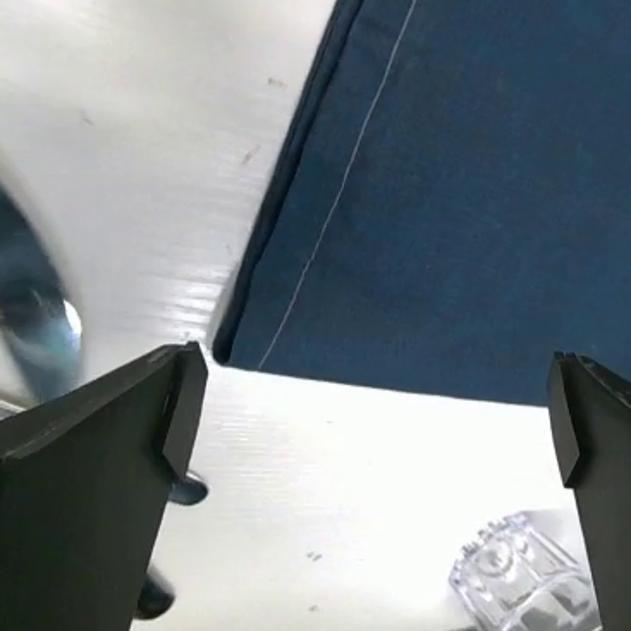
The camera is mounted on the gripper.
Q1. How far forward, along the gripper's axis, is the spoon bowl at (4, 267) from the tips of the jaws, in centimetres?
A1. 5.0 cm

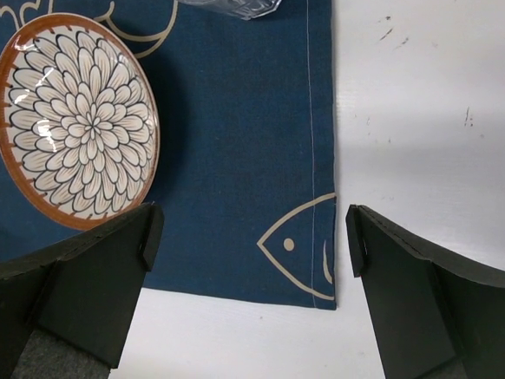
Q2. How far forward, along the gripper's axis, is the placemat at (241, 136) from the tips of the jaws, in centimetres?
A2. 13.7 cm

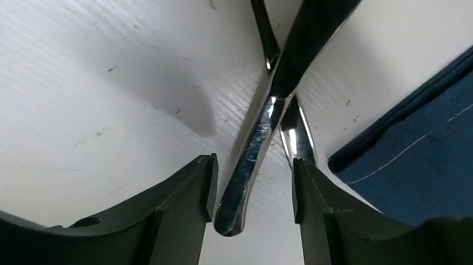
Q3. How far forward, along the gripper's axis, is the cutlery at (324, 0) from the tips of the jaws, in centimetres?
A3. 2.6 cm

